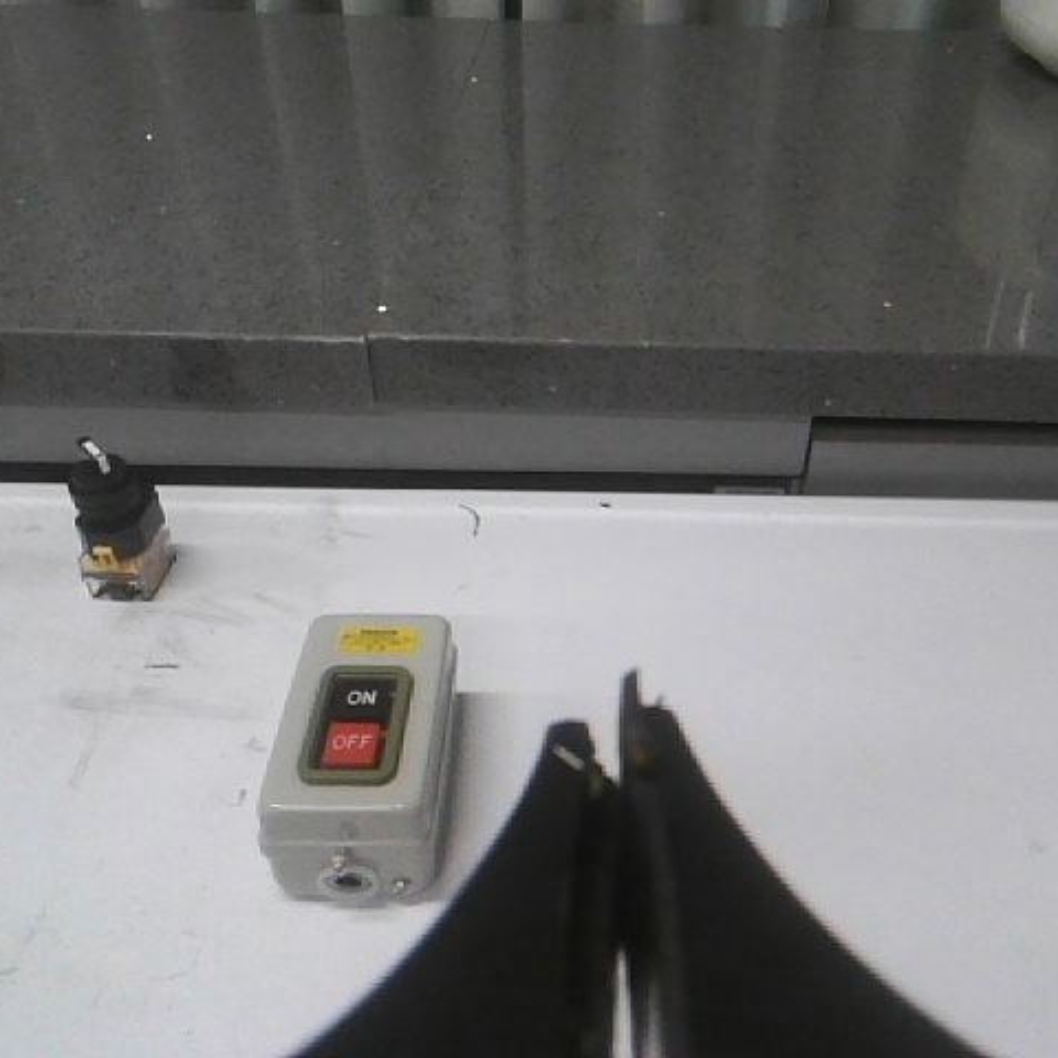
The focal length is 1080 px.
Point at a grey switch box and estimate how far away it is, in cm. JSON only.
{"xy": [353, 792], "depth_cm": 36.0}
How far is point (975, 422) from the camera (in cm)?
57.0
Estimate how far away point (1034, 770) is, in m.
0.440
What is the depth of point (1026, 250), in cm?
61.5
